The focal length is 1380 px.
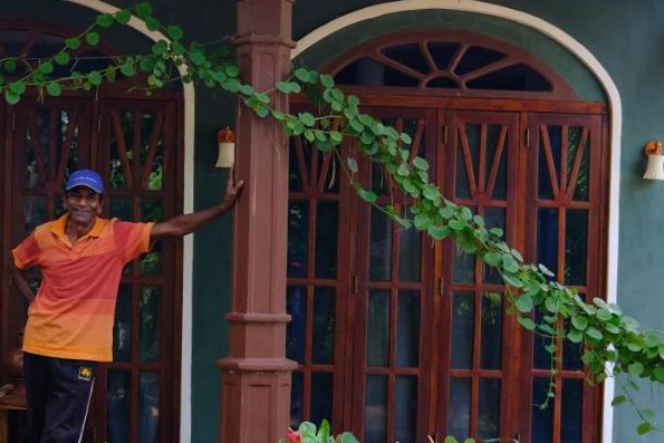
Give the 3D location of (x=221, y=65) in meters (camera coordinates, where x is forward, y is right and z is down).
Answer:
(6.40, -0.51, -0.72)

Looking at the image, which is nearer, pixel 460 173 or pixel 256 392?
pixel 256 392

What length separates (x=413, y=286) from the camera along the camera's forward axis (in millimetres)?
8321

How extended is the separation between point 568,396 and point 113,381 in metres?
2.73

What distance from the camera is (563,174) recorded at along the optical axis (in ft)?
27.5

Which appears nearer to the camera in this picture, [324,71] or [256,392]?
[256,392]

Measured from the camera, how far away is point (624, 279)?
27.6 feet

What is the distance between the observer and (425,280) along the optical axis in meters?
8.31

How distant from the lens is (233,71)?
20.2 ft

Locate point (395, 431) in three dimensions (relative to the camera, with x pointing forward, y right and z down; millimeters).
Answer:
(8315, 379, 1258)

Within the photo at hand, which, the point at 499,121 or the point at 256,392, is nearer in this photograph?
the point at 256,392

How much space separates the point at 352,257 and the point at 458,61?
1328mm

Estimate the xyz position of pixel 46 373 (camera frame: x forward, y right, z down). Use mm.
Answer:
(6195, -1293, 687)

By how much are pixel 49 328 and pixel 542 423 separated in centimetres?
343

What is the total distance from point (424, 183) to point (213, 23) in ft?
7.28

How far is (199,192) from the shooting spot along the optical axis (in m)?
8.15

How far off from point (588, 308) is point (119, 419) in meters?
3.05

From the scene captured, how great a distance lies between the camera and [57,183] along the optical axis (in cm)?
809

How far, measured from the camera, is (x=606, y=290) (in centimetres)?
836

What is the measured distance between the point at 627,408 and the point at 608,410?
0.38 feet

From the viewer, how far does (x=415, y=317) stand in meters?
8.33
